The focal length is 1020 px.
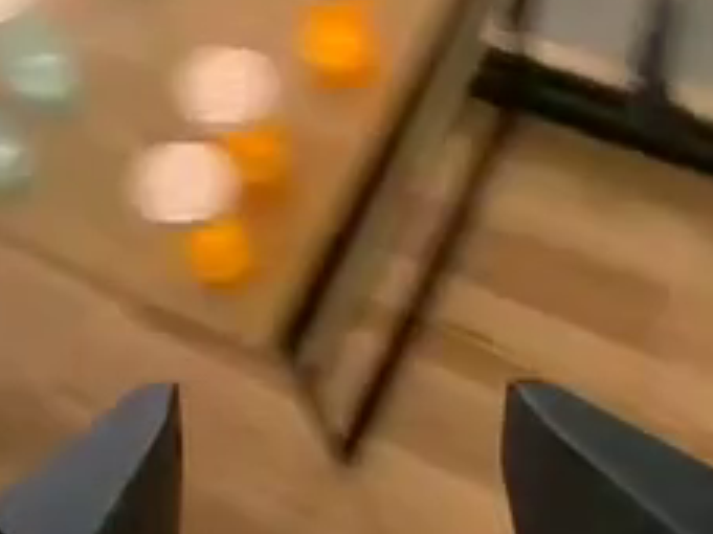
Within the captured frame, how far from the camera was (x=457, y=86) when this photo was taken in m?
0.41

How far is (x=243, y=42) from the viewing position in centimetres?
38.7

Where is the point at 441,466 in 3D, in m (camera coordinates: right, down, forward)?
(0.037, 0.090, 0.470)

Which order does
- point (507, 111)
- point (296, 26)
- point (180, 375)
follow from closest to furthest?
point (296, 26), point (180, 375), point (507, 111)

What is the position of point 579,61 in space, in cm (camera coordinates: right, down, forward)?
(11.3, -10.6, 53.7)

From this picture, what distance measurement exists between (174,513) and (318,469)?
0.39 m

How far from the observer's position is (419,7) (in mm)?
385

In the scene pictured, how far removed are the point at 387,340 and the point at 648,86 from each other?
17.8 cm

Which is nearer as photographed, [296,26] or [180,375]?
[296,26]

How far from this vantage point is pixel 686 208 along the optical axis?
51.2cm

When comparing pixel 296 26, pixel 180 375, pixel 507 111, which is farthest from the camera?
pixel 507 111

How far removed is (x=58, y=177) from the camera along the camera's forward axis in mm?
369

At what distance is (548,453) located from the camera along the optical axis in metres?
0.10

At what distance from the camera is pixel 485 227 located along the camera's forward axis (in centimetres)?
51.4

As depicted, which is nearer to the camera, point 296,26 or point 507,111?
point 296,26

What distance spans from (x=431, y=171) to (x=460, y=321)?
0.08 metres

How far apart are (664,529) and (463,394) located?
41.0 centimetres

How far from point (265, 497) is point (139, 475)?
0.40 m

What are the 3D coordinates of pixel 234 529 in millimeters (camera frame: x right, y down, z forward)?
(-57, 119, 464)

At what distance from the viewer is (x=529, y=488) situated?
10.1 centimetres

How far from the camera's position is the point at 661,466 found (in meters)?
0.09

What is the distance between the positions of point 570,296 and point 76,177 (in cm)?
24.6
